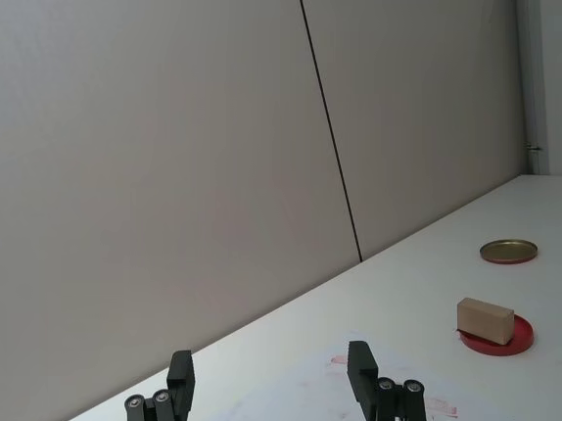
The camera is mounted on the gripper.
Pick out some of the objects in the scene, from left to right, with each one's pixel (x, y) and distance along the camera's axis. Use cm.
- wooden block: [491, 322], 36.1 cm
- gold jar lid: [510, 251], 52.6 cm
- red lid: [522, 340], 36.1 cm

